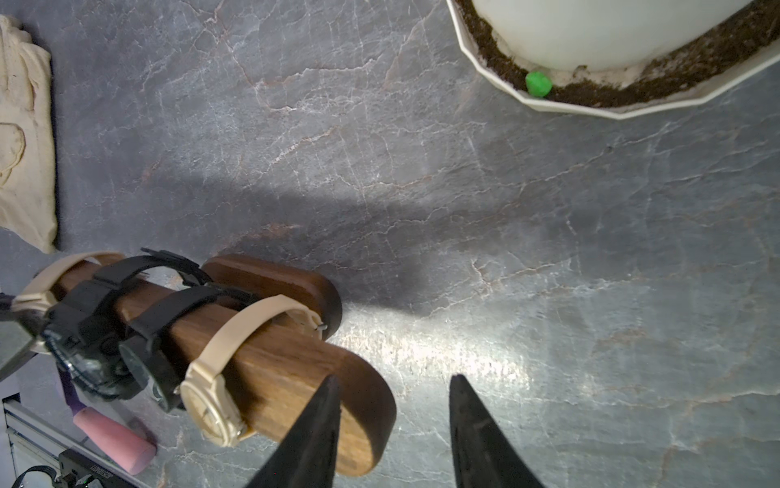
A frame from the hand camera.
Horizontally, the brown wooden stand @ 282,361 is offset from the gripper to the left.
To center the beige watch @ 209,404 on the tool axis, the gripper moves 0.08 m to the left and 0.02 m down.
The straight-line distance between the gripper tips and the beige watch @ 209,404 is 0.08 m.
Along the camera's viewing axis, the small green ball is 0.13 m out.
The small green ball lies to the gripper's right.
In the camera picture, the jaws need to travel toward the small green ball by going up.
